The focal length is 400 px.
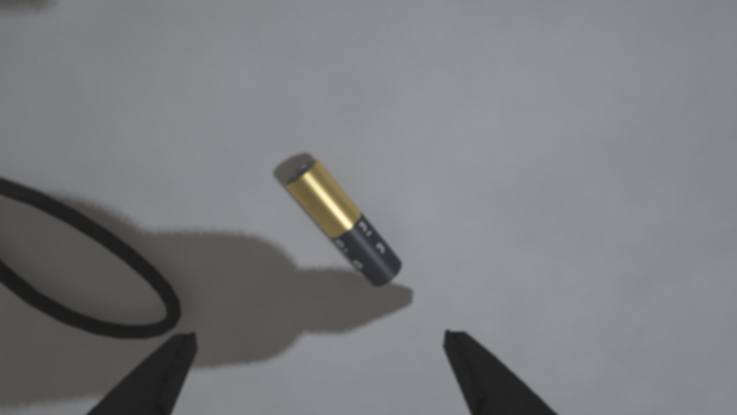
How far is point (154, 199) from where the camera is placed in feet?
0.456

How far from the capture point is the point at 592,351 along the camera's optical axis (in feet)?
0.603

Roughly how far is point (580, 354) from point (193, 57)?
0.194 meters

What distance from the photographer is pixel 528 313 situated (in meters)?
0.173

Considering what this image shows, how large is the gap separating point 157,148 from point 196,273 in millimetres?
50

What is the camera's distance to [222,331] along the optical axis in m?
0.161

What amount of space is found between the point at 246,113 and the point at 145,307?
3.52 inches

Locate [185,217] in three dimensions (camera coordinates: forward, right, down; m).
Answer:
(0.143, -0.068, 0.004)

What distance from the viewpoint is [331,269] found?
15.7 cm

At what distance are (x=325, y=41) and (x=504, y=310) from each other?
0.125 meters

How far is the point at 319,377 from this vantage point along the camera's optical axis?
17.4 centimetres

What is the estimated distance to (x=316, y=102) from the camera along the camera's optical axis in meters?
0.134

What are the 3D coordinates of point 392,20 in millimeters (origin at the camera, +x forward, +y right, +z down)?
(128, 7, -59)

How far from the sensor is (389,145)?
14.2cm

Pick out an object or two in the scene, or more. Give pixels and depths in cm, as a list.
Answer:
- battery [344,223]: 13.5 cm
